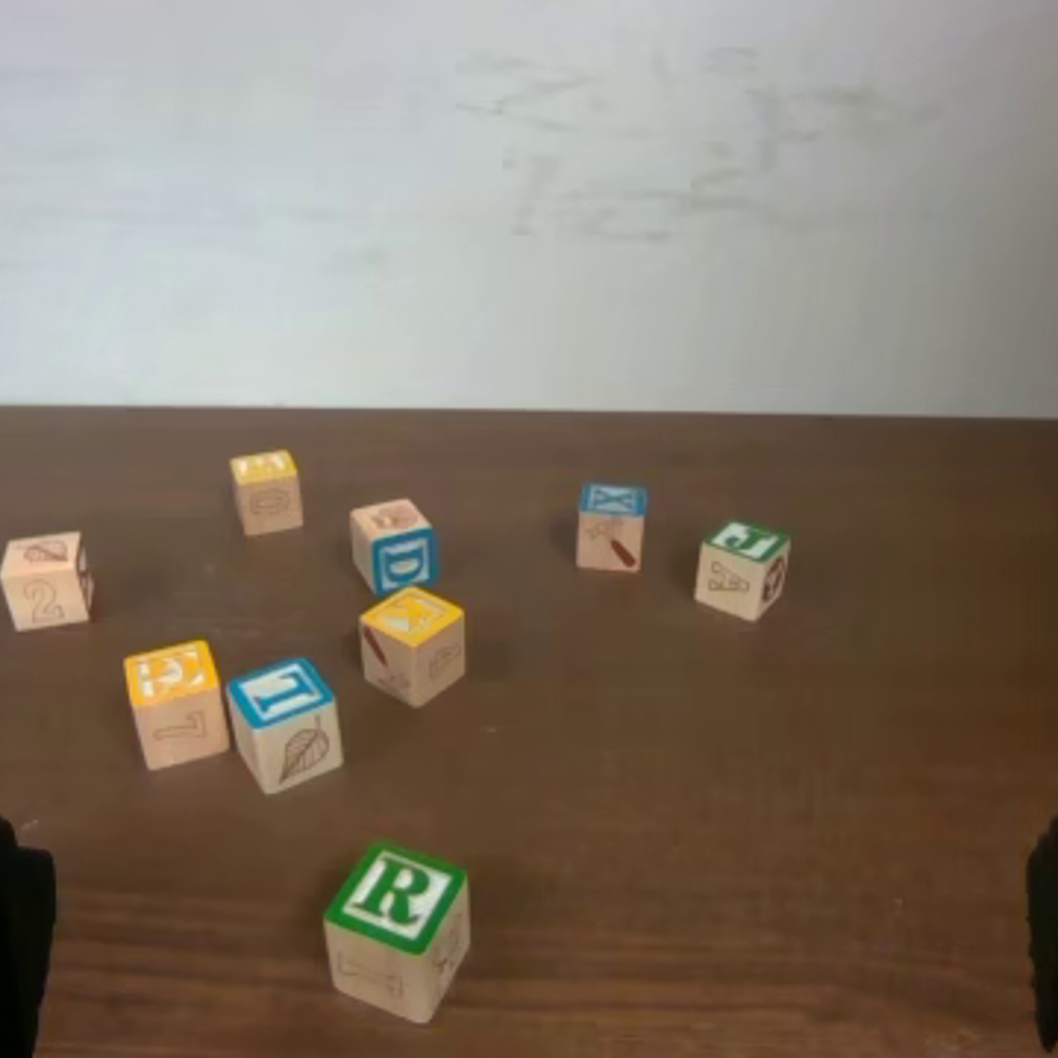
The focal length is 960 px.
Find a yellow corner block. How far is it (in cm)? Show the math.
Pixel: (166, 674)
Edges: (126, 684), (212, 663)
Size in pixels = √((212 − 126)² + (684 − 663)²) = 89 px
Physical size ≈ 3.0 cm
Distance from the camera = focal length × physical size / size in pixels = 960 × 3.0 / 89 = 32.4 cm
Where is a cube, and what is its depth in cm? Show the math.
Pixel: (283, 706)
Edges: (265, 668), (308, 781)
Size in pixels = √((308 − 265)² + (781 − 668)²) = 121 px
Physical size ≈ 4.2 cm
Distance from the camera = focal length × physical size / size in pixels = 960 × 4.2 / 121 = 33.3 cm
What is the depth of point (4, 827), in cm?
8.7
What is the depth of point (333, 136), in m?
0.544
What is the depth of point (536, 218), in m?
0.563
